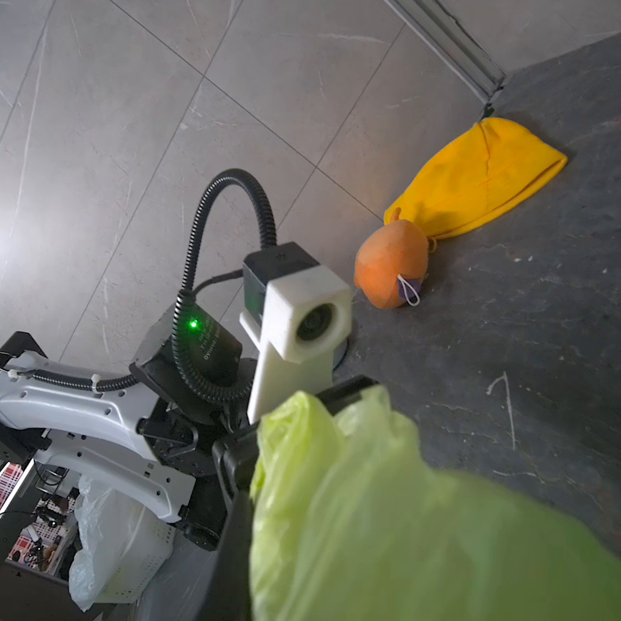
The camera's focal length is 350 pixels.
How far forward until the jaws are level with the orange toy at <392, 258> (millimeters)? Roughly is fine. Number only. 379
Determine the left-right offset of the orange toy at <392, 258> from the fingertips. [millimeters] Roughly is fine. Number only. Positive means right. 167
